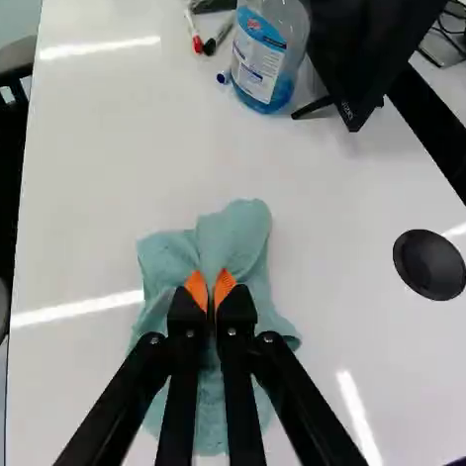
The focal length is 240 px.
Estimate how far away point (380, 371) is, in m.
0.237
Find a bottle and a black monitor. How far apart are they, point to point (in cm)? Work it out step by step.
Bottle: at (271, 20), depth ≈ 27.3 cm
Black monitor: at (365, 35), depth ≈ 25.7 cm
Gap across the image ≈ 10.5 cm
Depth gap = 27.3 − 25.7 = 1.6 cm
Total distance = √(gap across the image² + depth gap²) = √(10.5² + 1.6²) = 10.6 cm
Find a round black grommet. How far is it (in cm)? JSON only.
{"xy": [429, 263], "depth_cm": 28.0}
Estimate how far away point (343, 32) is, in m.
0.288
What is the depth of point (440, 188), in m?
0.322
